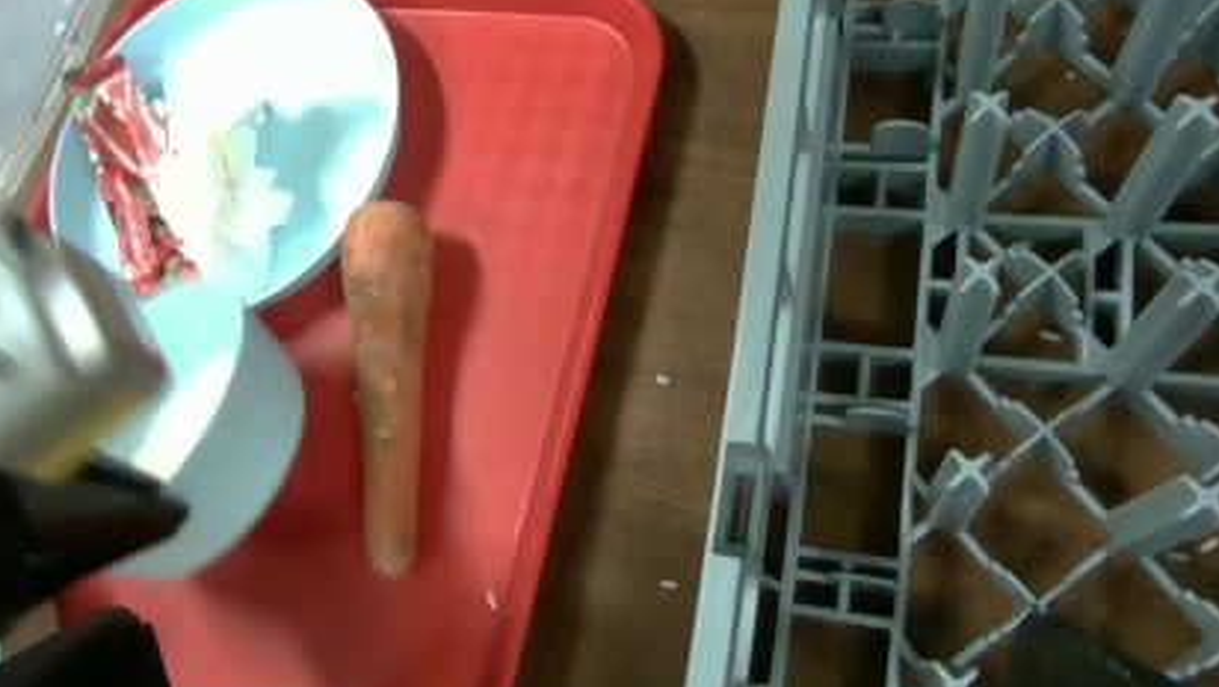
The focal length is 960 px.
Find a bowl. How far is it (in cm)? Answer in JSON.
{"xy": [267, 37], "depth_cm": 46.9}
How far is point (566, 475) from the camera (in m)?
0.363
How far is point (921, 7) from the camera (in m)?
0.357
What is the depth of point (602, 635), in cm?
34.0
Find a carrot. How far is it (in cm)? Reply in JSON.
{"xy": [386, 235], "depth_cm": 37.5}
